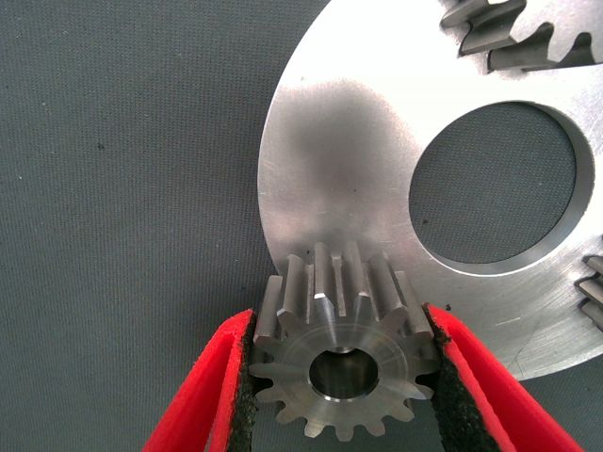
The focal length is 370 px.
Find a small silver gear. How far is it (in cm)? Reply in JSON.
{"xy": [350, 385], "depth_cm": 8.4}
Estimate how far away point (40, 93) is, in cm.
10.7
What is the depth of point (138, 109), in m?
0.107
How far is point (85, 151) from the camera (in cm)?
11.2
